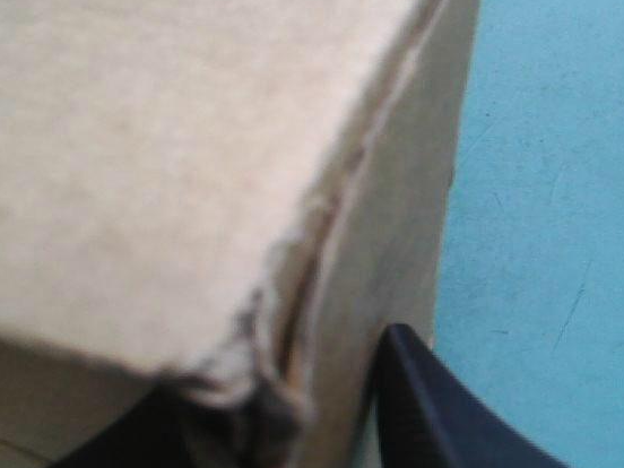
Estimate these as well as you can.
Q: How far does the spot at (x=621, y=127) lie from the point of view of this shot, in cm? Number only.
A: 28.2
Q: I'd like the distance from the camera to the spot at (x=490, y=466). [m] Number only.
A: 0.071
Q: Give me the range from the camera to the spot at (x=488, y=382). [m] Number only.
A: 0.227
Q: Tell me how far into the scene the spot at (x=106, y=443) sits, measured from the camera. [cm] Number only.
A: 7.5
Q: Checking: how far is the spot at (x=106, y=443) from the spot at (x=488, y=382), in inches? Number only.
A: 7.2
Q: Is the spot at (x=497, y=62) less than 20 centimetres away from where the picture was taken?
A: no
